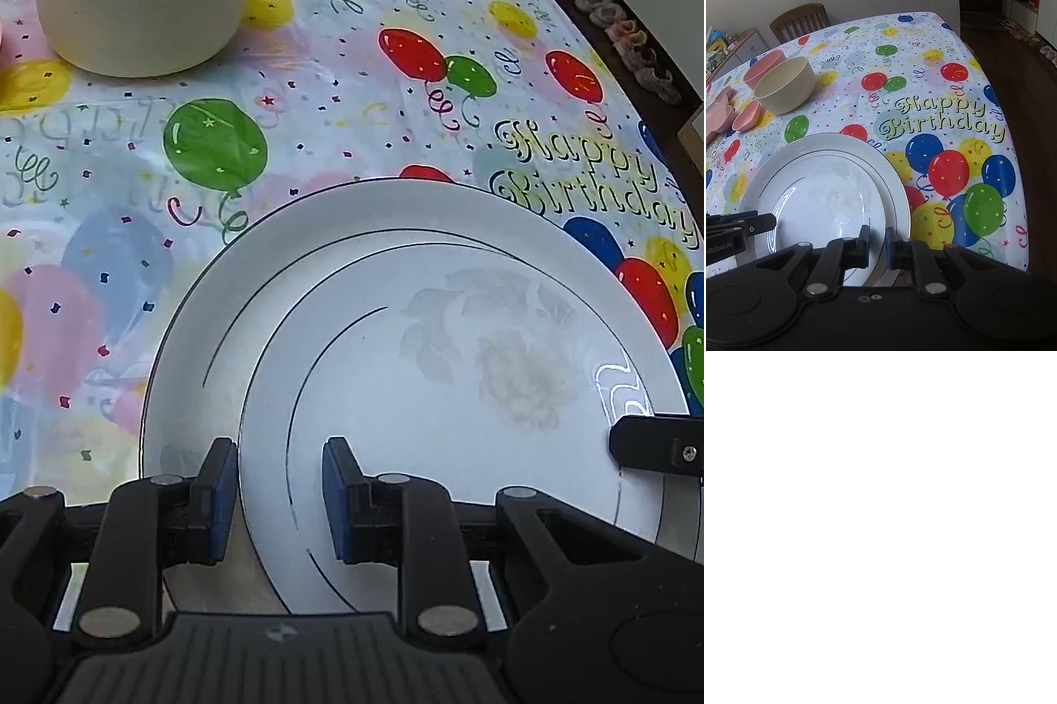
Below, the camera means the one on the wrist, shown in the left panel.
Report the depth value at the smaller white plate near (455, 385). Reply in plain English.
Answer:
Seen from the camera, the smaller white plate near (455, 385) lies at a depth of 19.0 cm.
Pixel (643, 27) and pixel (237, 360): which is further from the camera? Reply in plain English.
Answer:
Between pixel (643, 27) and pixel (237, 360), the greater distance from the camera belongs to pixel (643, 27).
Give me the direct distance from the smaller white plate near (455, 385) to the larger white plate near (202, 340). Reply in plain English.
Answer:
Measured in 3D, the distance from the smaller white plate near (455, 385) to the larger white plate near (202, 340) is 8.3 cm.
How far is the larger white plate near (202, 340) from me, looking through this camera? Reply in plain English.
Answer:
The depth of the larger white plate near (202, 340) is 16.4 cm.
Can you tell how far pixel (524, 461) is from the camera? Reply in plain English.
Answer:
From where the picture was taken, pixel (524, 461) is about 18.7 cm away.
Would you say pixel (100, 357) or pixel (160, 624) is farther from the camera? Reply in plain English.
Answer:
Depth comparison of pixel (100, 357) and pixel (160, 624): the farther is pixel (100, 357).
